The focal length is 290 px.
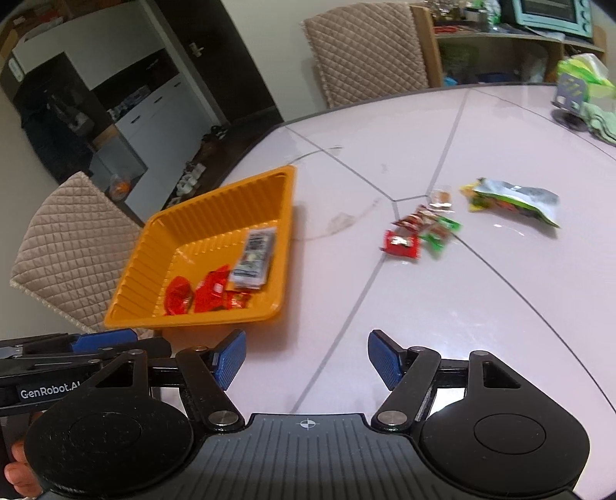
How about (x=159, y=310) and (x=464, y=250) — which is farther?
(x=159, y=310)

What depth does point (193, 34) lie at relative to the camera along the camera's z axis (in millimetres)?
2060

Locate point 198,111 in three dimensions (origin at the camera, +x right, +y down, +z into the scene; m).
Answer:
(-1.167, -1.641, 2.571)

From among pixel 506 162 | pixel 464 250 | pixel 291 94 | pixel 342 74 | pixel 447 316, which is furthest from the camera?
pixel 291 94

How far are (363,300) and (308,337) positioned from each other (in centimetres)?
6.7

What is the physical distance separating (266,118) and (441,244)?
2868 millimetres

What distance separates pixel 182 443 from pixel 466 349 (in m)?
0.24

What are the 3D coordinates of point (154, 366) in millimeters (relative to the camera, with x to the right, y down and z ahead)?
(-51, 33, 81)

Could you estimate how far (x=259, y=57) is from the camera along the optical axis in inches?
43.83

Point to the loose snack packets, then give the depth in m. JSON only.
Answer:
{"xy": [402, 245], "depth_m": 0.287}

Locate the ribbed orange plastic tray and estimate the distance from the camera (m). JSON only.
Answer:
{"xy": [216, 315], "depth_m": 0.254}

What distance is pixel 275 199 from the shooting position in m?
0.38

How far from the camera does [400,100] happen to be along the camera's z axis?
51.3cm

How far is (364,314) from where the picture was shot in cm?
27.7

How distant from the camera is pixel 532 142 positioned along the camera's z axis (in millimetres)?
321

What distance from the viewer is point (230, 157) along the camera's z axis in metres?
2.39

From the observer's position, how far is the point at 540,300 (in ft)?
0.69

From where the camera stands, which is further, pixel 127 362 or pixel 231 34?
pixel 231 34

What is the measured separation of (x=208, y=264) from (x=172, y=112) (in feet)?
8.41
